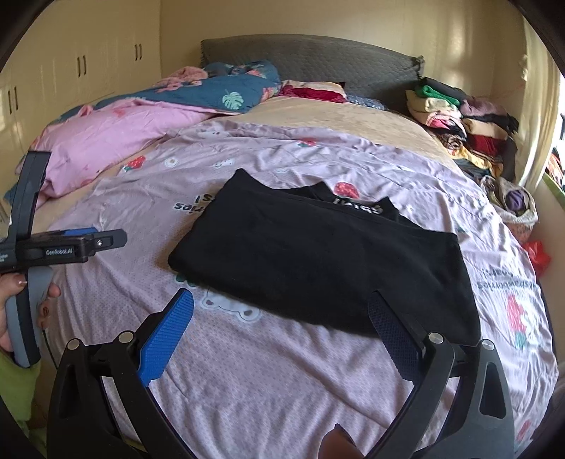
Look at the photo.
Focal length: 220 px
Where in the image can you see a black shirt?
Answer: (318, 261)
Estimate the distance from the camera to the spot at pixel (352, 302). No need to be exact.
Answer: Around 23 cm
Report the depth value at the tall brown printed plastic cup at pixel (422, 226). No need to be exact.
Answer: I don't see any tall brown printed plastic cup in this image.
